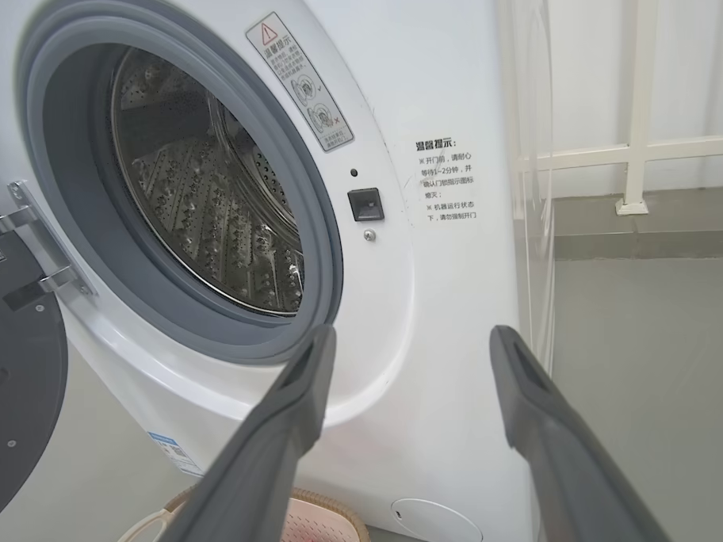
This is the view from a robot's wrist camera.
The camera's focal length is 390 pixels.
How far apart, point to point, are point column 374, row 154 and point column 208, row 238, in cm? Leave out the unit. 44.8
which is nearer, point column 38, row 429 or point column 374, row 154 point column 374, row 154
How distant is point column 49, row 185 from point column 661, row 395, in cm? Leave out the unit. 80.3
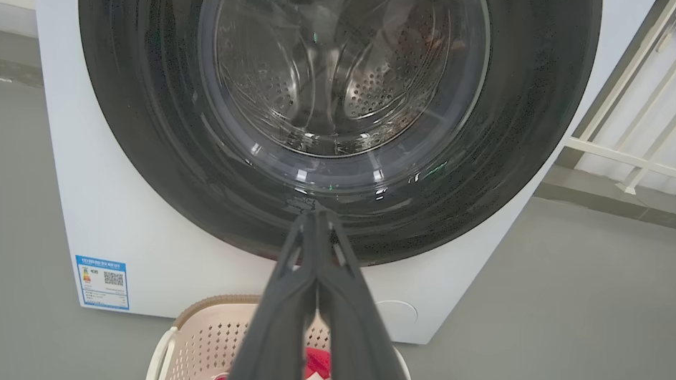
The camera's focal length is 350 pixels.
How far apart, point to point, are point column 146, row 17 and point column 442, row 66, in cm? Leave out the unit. 28.7
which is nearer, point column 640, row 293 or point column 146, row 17 point column 146, row 17
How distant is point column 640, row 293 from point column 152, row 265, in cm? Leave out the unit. 119.8
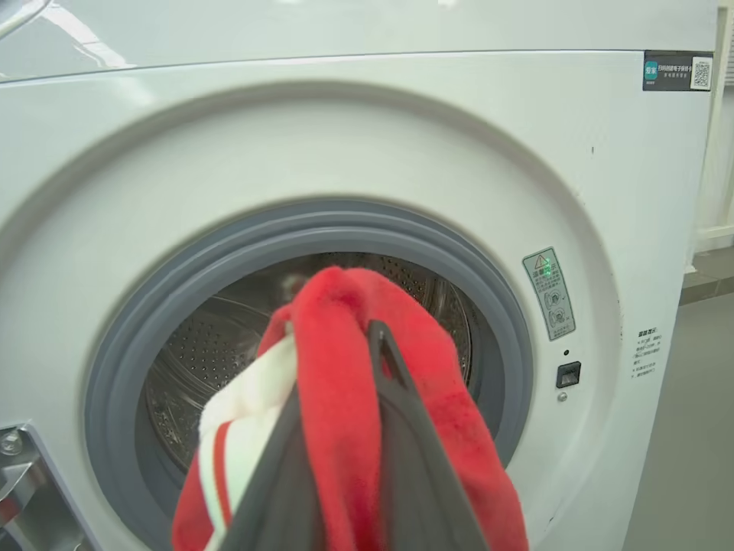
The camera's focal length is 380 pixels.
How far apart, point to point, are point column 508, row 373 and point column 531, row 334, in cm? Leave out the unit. 3.4
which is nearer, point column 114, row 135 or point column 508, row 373 point column 114, row 135
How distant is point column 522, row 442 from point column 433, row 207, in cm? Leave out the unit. 22.6
